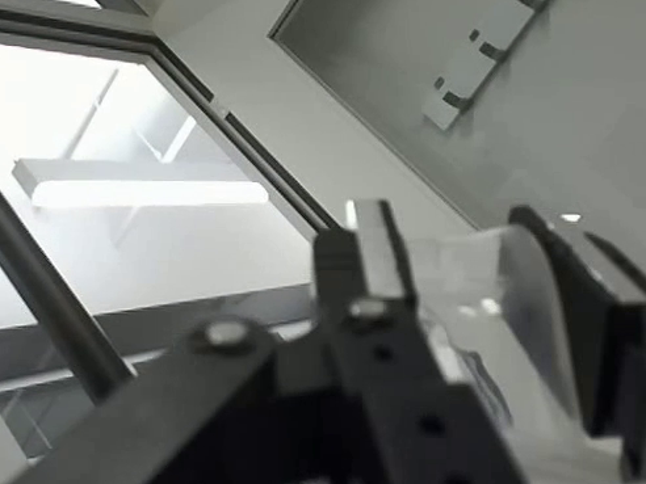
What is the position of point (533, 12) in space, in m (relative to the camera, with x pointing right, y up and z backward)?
(0.387, 0.425, -1.770)

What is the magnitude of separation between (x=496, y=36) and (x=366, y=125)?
0.32 meters

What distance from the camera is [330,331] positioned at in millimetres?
125

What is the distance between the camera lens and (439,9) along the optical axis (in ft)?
6.14

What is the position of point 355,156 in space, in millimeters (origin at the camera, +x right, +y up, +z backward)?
(64, 177, -1974)

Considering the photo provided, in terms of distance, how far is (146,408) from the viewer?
107mm

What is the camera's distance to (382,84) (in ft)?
6.46

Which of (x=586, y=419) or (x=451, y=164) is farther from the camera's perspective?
(x=451, y=164)

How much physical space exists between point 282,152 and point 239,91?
17.6 centimetres

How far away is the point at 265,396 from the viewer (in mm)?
118

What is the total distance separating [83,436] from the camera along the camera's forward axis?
0.335 feet

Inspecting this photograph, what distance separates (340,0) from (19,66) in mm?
675

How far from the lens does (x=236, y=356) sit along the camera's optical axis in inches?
4.62

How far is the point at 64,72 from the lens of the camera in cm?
204.7

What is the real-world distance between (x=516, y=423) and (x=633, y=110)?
5.435ft

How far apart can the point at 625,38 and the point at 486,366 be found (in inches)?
65.12

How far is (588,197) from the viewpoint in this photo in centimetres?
179.2

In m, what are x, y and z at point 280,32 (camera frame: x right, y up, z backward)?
(-0.093, 0.456, -2.055)

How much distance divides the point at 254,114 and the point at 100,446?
2.02 metres
